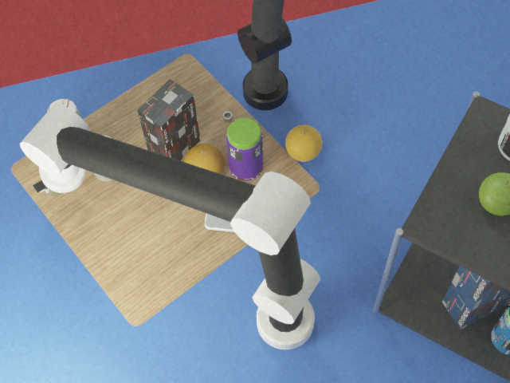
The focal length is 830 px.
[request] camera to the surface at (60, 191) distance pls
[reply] 1.50 m
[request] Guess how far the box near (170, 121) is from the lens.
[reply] 1.55 m
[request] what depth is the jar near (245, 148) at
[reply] 1.55 m
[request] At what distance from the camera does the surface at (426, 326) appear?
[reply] 1.49 m
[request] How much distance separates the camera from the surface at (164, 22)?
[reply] 2.81 m
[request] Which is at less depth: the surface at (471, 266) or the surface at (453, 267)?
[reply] the surface at (471, 266)
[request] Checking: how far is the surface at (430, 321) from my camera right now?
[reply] 1.49 m
